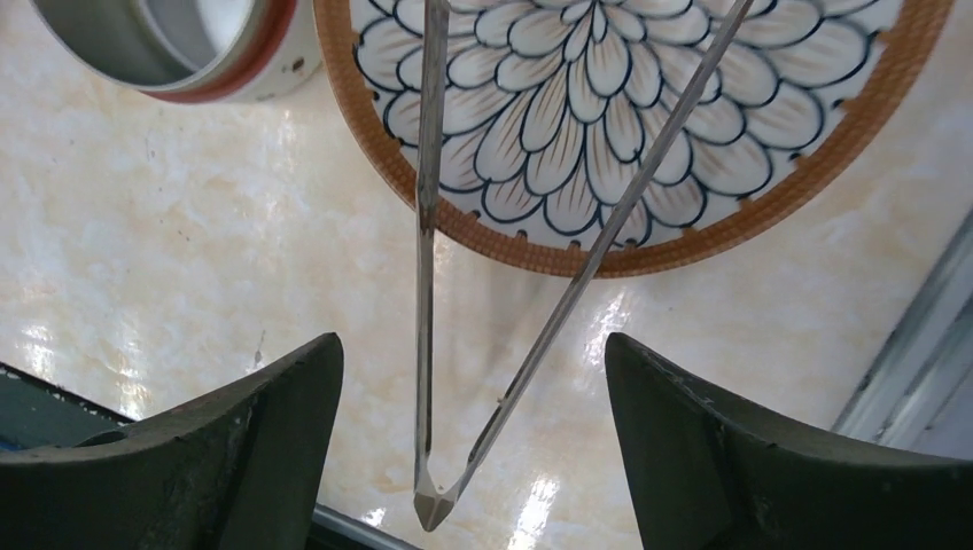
Distance from the fingertips to the patterned plate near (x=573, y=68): 4.7 inches.
